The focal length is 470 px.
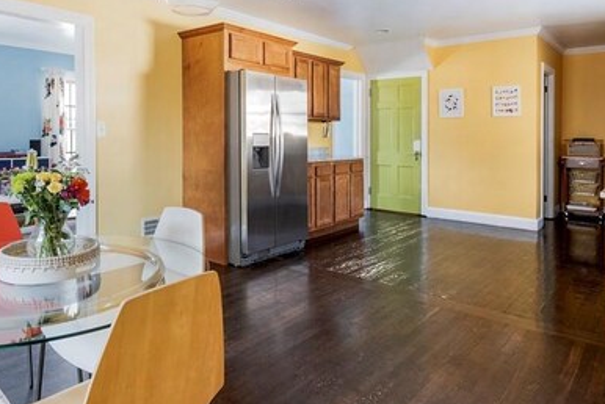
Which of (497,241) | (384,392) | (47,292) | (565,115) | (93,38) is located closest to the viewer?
(47,292)

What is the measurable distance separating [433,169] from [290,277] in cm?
360

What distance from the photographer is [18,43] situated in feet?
22.2

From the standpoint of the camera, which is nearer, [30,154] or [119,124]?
[30,154]

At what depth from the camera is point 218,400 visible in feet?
7.40

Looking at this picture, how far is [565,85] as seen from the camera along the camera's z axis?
24.0 ft

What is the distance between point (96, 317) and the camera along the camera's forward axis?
140cm

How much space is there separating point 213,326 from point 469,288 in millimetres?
3037

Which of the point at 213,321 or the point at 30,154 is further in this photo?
the point at 30,154

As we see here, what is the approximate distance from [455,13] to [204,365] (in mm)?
4939

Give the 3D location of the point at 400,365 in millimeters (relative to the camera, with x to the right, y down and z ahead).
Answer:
(506, 849, 2625)

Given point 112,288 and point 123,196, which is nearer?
point 112,288

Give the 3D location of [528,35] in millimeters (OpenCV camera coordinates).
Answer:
(2799, -2095, 5829)

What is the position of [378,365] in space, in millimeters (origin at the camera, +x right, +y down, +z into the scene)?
(391, 851, 2620)

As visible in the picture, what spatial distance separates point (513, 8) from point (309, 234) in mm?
3238

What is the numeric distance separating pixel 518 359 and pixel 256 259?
2.39m

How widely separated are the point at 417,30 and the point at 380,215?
270 cm

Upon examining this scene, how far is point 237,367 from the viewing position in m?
2.55

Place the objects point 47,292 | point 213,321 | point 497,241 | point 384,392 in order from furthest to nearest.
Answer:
point 497,241, point 384,392, point 47,292, point 213,321

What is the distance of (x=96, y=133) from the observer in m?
3.72

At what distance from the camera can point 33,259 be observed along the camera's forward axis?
1.62m

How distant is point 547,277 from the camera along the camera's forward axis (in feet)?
13.7

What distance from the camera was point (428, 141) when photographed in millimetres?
6865
